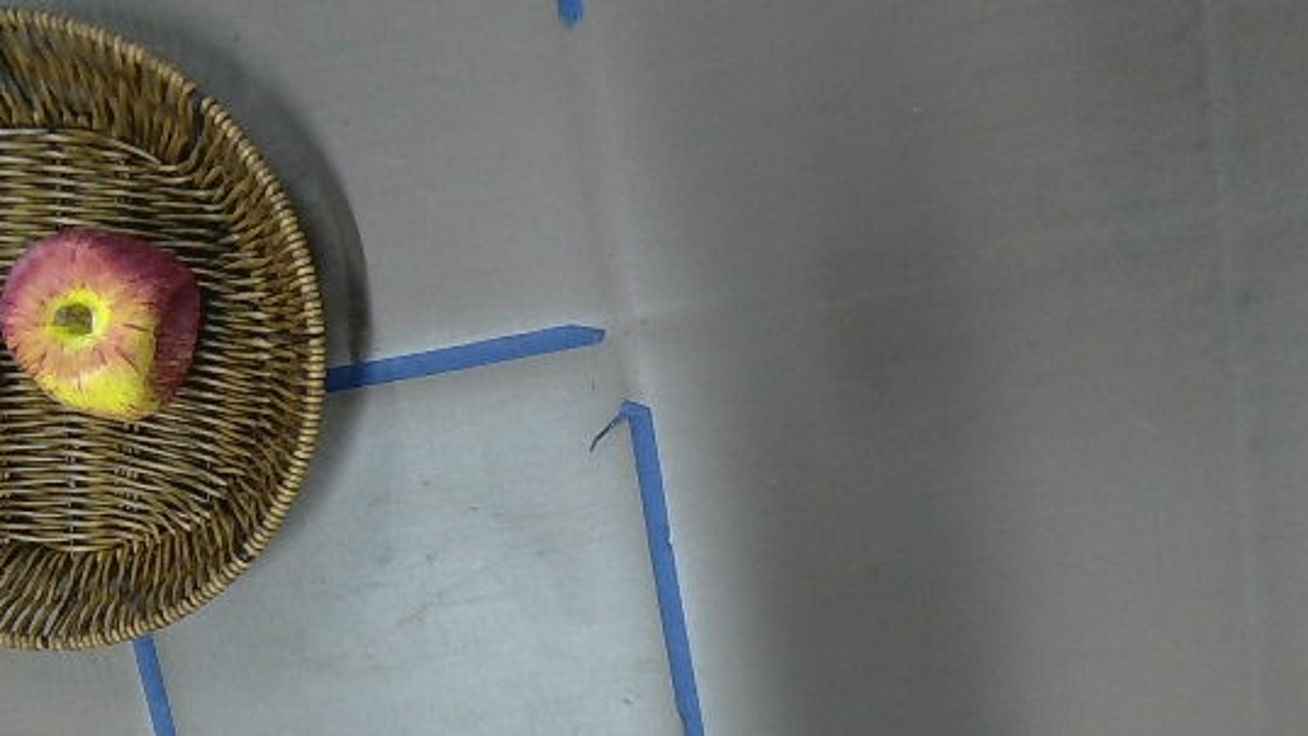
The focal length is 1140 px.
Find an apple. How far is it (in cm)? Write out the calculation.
Position in the image: (101, 308)
Endpoints: (77, 407), (120, 235)
Span in the image = sqrt((120 - 77)**2 + (407 - 235)**2) = 177 px
Actual span ~ 6.6 cm
Depth = focal length * actual span / span in the image = 1140 * 6.6 / 177 = 42.5 cm
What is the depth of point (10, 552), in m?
0.488
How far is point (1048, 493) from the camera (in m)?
0.470
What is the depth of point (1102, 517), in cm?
47.0
